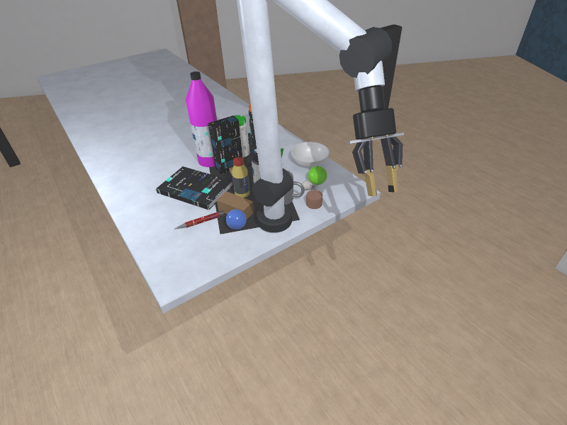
> Measure the straight-line distance from the spot at (123, 280) to the bottle at (240, 178).
[1] 49 cm
[2] 94 cm
2
> From the camera, how far is the box at (234, 204)?
[1] 108 cm
[2] 212 cm
1
> What depth does the camera see the bottle at (240, 178) at?
[1] 229 cm
[2] 112 cm
[3] 160 cm
[4] 328 cm
2
> Find the real distance, not the image one, between the box at (234, 204) and the marker at (201, 219).
[1] 6 cm
[2] 11 cm
[3] 19 cm
2
> So is the spot at (286, 389) further from the camera than 200 cm, would you say?
[1] No
[2] Yes
1
